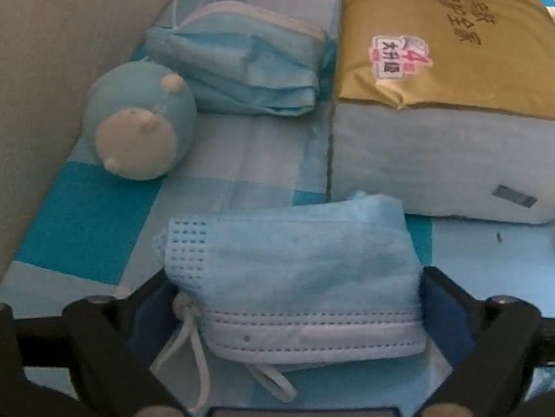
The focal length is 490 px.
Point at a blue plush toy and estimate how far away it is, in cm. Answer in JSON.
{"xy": [138, 122], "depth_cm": 17.4}
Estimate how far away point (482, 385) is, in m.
0.066
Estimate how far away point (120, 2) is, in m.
0.248
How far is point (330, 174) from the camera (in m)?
0.176
